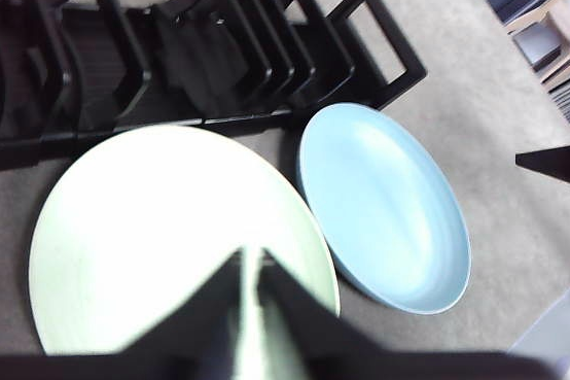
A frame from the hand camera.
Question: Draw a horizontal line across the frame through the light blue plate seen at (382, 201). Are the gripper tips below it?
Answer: yes

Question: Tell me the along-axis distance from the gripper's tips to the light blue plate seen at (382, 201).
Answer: ~29.0 centimeters

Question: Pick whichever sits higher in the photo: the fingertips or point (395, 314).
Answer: the fingertips

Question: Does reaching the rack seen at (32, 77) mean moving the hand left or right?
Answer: left

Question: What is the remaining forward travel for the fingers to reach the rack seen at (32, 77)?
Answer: ~17.9 centimeters

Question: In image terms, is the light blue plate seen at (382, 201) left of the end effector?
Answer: no

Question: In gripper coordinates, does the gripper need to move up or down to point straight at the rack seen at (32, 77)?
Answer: up

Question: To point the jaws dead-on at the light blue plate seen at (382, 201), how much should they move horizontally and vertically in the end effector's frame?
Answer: right by 12.4 centimeters, down by 11.3 centimeters

